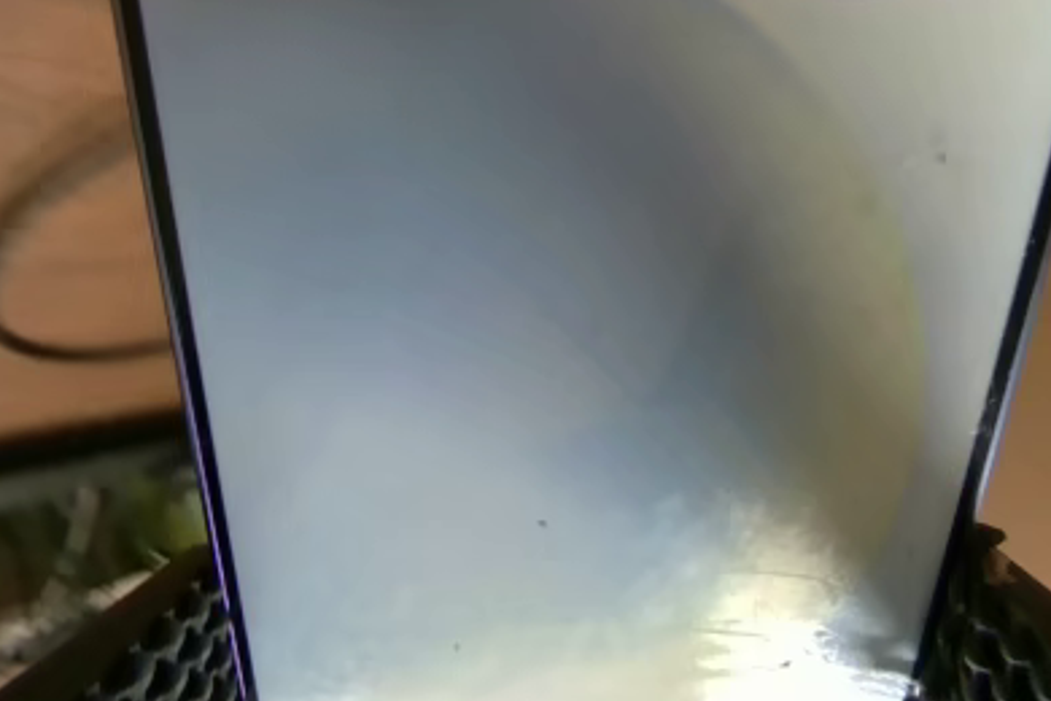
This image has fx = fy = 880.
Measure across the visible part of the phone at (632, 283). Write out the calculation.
True size ≈ 7.3 cm
Edges: (165, 283), (1036, 283)
Size in pixels = 1036 - 165 = 871 px
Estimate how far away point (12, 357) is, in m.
0.317
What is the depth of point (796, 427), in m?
0.078
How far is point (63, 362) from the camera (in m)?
0.343
